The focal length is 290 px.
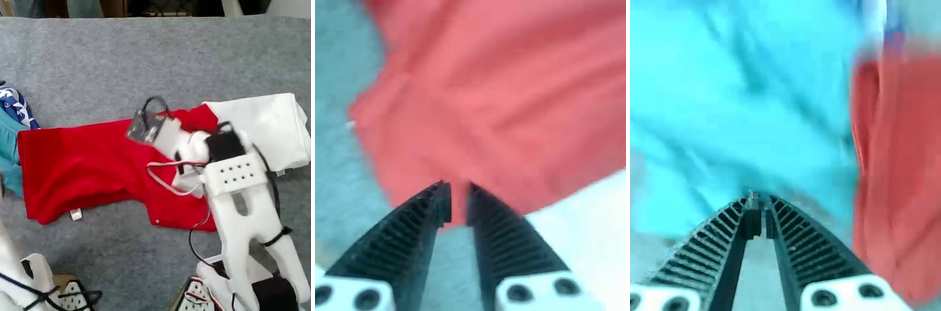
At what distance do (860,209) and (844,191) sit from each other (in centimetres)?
1.5

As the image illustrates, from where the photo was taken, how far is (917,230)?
184 mm

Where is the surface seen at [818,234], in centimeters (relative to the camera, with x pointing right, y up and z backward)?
(1.1, -2.6, -9.9)

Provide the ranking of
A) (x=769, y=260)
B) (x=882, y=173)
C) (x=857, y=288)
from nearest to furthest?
(x=857, y=288), (x=882, y=173), (x=769, y=260)

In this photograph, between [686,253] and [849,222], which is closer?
[686,253]

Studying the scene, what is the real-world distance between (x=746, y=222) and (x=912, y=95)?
13.8cm

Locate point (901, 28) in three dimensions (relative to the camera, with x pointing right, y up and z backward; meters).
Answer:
(0.079, 0.088, -0.207)

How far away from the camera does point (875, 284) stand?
76mm

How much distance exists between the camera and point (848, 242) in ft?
0.67

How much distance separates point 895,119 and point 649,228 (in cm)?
19.3

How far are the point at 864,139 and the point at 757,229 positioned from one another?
0.10 meters

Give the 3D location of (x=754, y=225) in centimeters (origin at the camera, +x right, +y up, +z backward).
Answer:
(-1.2, -2.8, -11.9)

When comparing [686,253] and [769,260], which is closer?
[686,253]

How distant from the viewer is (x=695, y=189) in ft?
0.72

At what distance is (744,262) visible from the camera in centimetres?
21.8

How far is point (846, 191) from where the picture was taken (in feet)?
0.65

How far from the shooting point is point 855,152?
0.646 ft

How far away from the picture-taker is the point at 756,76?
0.684 ft

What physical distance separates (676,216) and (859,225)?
0.13 m

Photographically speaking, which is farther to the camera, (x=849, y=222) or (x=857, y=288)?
(x=849, y=222)

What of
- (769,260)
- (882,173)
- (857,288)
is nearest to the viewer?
(857,288)

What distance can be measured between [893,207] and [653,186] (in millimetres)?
174

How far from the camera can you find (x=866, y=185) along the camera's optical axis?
0.621ft
